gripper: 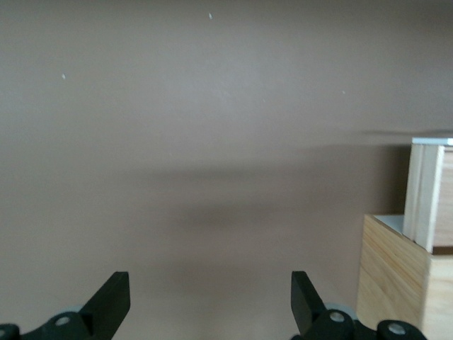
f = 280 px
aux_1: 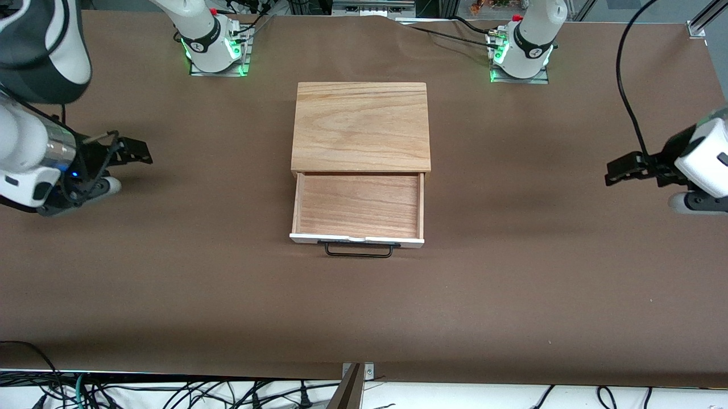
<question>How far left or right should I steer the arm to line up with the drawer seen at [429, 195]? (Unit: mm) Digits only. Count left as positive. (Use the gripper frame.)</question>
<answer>-342</answer>
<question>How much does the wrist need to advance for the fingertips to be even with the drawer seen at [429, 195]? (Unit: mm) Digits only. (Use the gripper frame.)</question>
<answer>288</answer>
